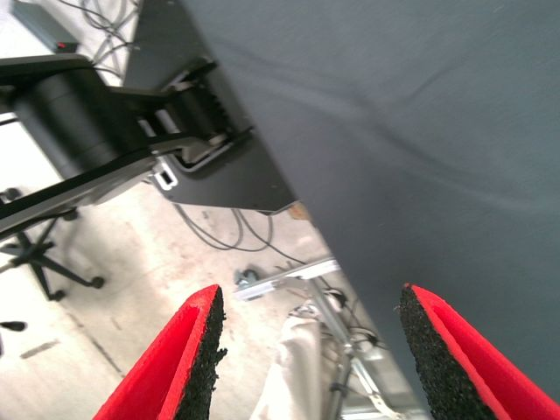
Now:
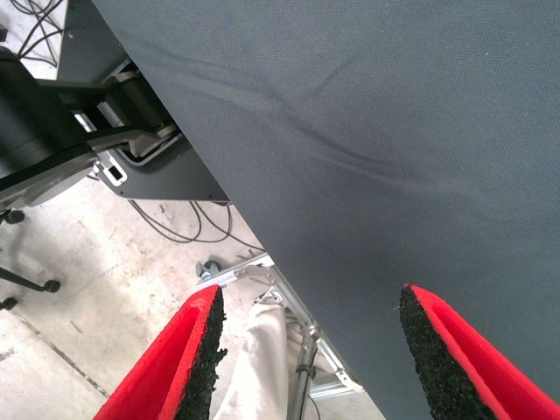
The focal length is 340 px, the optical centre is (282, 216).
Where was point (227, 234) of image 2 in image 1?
[267, 244]
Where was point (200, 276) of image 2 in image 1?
[238, 283]
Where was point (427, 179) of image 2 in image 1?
[525, 196]
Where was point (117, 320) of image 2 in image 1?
[154, 321]
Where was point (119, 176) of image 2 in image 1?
[169, 181]
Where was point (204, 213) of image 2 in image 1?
[245, 222]
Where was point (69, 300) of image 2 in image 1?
[111, 297]
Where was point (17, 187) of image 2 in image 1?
[87, 186]
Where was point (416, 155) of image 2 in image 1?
[514, 169]
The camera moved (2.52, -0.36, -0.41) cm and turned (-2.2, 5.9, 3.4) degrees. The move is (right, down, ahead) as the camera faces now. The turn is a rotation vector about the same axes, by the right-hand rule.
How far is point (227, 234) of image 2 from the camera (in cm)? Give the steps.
Same point in image 1: (267, 244)
Lens distortion: small
Corrected for the turn = (267, 244) rotated by (2.2, -5.9, -3.4) degrees = (233, 233)
Shift in x = 233 - 227 = 6 px, too small to triangulate
Depth ≈ 135.4 cm
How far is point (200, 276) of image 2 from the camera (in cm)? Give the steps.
Same point in image 1: (238, 283)
Lens distortion: small
Corrected for the turn = (238, 283) rotated by (2.2, -5.9, -3.4) degrees = (206, 274)
Shift in x = 206 - 200 = 6 px, too small to triangulate
Depth ≈ 142.7 cm
